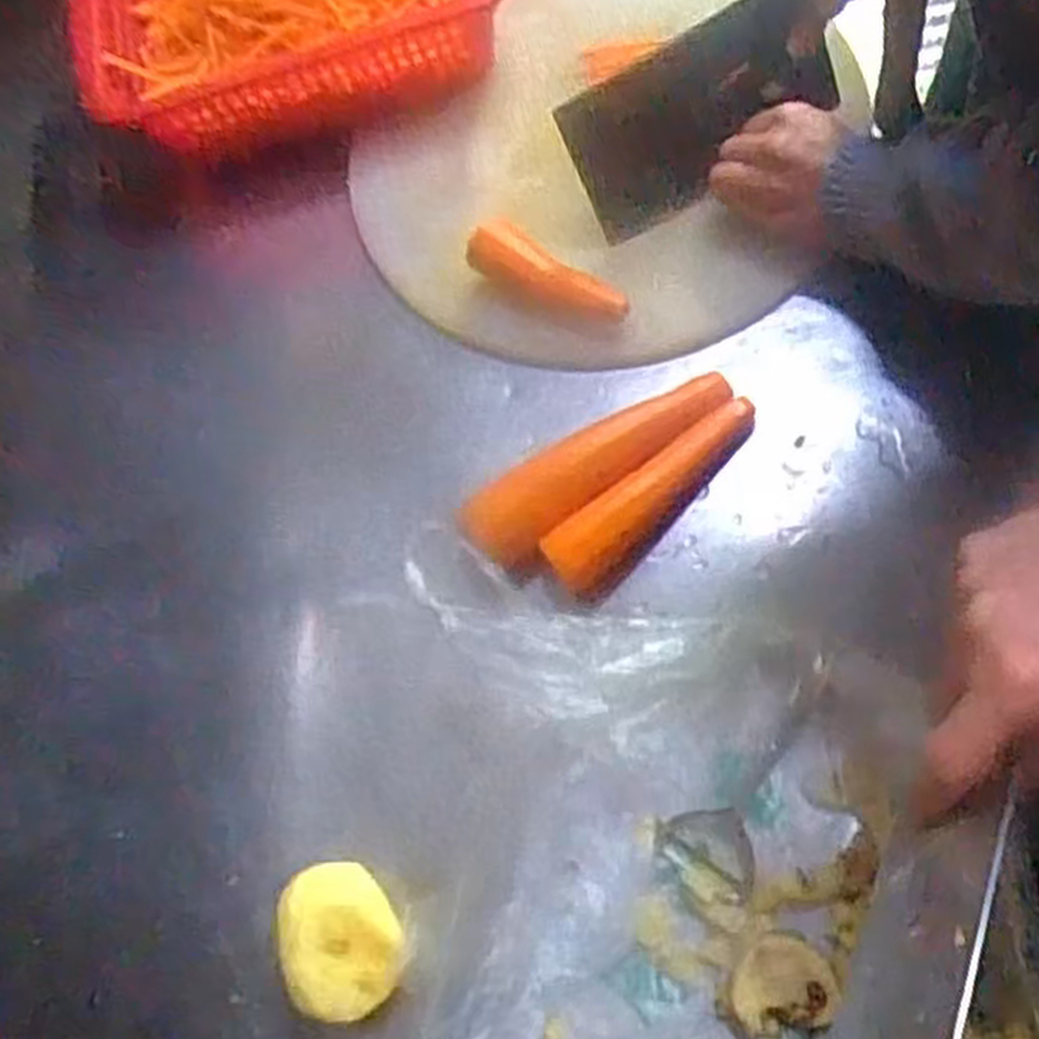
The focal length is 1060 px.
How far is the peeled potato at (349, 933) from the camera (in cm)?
53.9
